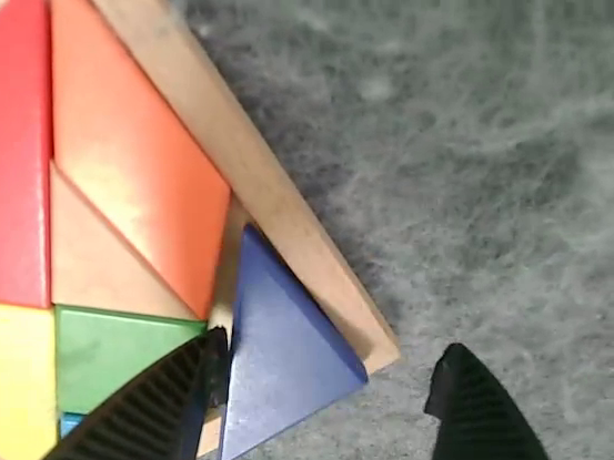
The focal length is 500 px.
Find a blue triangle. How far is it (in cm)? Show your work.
Position in the image: (294, 365)
Edges: (231, 344), (358, 357)
Span in the image = sqrt((358 - 231)^2 + (357 - 344)^2) = 128 px
Actual span: about 3.2 cm
Distance from the camera = focal length * actual span / span in the image = 500 * 3.2 / 128 = 12.5 cm
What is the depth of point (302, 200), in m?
0.115
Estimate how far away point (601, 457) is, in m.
0.165
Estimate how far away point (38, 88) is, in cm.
9.5
